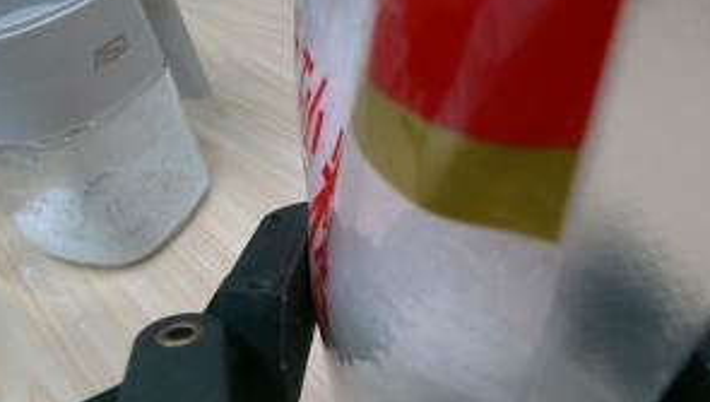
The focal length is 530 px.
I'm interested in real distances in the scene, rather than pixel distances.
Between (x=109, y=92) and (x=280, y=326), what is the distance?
150mm

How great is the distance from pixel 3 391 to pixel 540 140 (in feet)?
0.69

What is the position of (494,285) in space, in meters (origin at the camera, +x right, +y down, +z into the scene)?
(0.016, 0.010, 0.059)

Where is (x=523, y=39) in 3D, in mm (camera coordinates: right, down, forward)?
(15, -14, 46)

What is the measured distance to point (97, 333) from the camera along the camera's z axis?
20.3cm

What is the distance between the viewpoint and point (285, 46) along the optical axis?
376 mm

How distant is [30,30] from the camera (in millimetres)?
164

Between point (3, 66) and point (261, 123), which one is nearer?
point (3, 66)

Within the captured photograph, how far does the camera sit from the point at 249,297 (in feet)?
0.24

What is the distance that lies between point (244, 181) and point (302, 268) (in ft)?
0.61

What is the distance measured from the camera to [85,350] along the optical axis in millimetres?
198

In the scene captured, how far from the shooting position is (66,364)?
19.4 cm

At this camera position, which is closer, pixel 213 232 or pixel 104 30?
pixel 104 30

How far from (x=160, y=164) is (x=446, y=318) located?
7.27 inches

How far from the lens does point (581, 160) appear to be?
5.0 cm

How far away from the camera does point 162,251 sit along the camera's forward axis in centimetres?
23.2

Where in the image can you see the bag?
[475,104]

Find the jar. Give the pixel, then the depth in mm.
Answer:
[78,104], 182 mm

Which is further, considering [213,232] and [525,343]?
[213,232]
